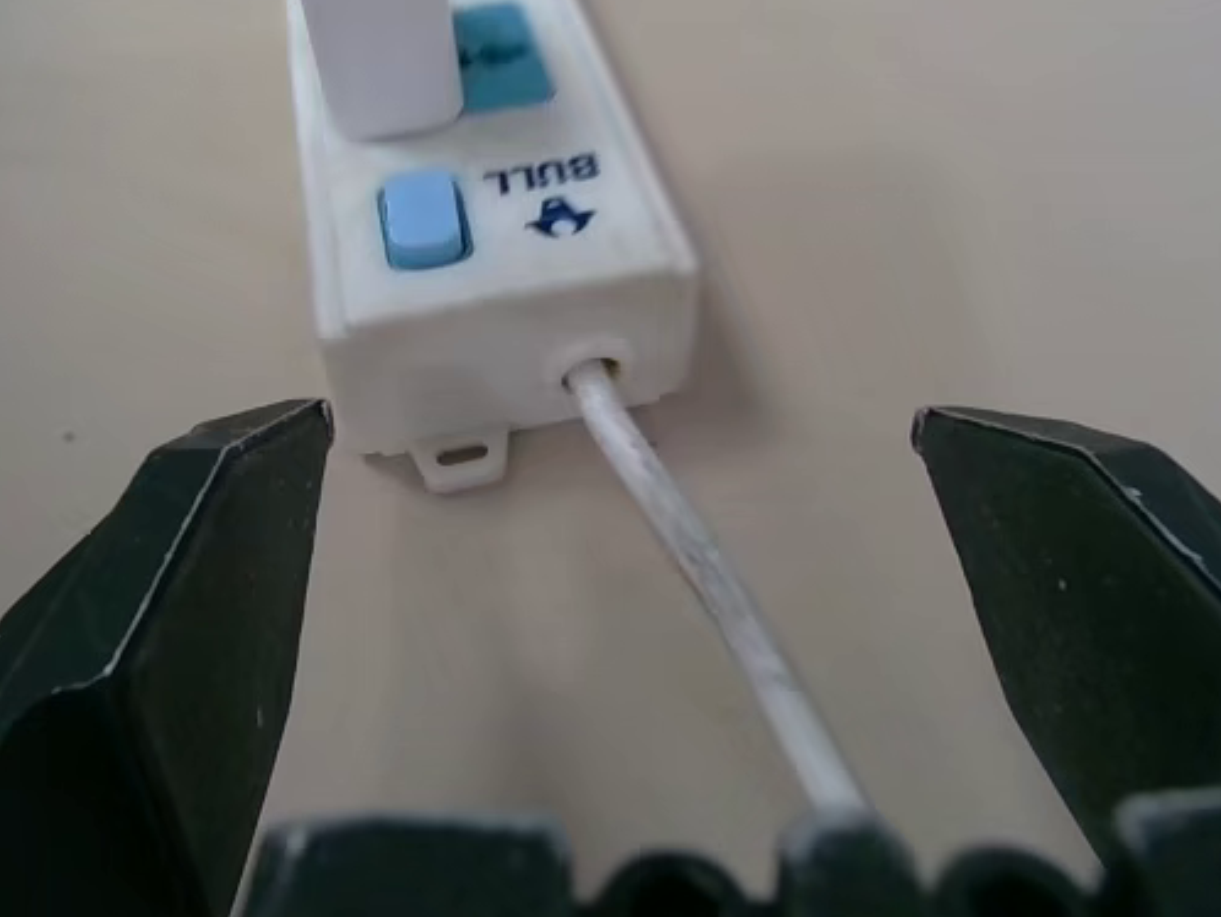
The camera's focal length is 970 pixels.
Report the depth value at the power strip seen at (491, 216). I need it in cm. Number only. 14.2
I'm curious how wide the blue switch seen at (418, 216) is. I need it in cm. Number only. 1.2
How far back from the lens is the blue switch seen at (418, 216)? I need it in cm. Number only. 13.8
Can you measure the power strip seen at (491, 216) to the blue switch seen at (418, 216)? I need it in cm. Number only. 1.1
